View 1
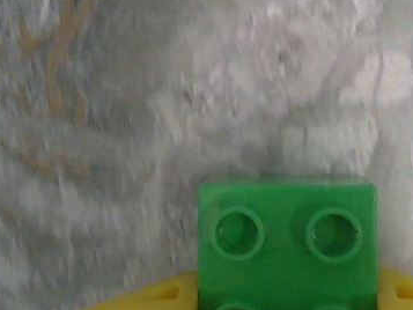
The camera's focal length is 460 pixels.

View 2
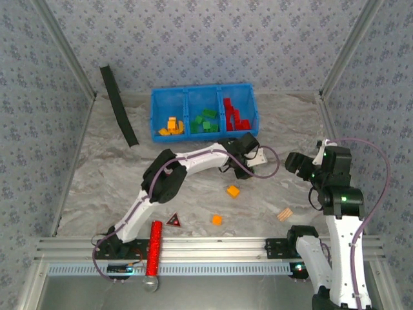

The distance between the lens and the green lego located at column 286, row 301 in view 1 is 0.079 meters.
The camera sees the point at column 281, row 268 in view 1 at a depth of 0.079 meters.
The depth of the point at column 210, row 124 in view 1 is 0.100 meters.
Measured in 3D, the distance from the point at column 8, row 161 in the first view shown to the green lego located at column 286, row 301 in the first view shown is 0.069 meters.
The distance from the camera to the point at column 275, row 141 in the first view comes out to 0.097 meters.
